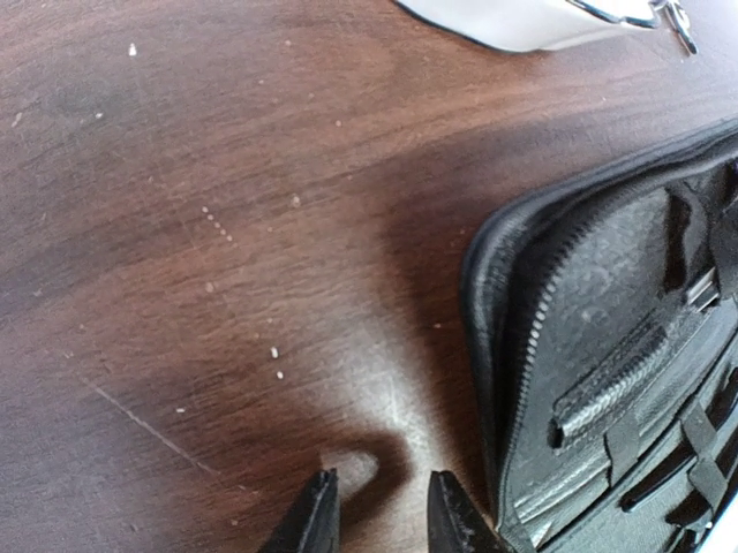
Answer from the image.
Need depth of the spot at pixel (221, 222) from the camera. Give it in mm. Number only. 89
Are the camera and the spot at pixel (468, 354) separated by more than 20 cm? No.
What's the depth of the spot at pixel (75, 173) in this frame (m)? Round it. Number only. 0.08
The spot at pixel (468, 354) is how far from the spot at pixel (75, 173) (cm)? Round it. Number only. 12
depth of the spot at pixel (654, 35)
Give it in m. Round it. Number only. 0.15
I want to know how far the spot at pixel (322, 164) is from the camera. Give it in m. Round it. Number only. 0.10
